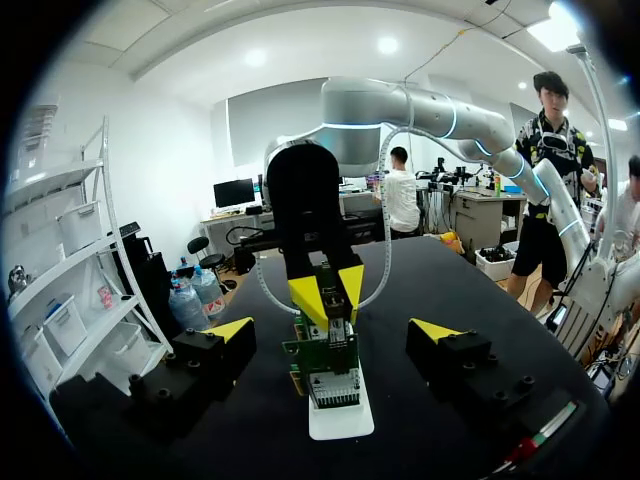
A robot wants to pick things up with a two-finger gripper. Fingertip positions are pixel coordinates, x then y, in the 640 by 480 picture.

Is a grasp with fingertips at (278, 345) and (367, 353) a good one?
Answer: Yes

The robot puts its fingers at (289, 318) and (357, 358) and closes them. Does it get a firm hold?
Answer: No

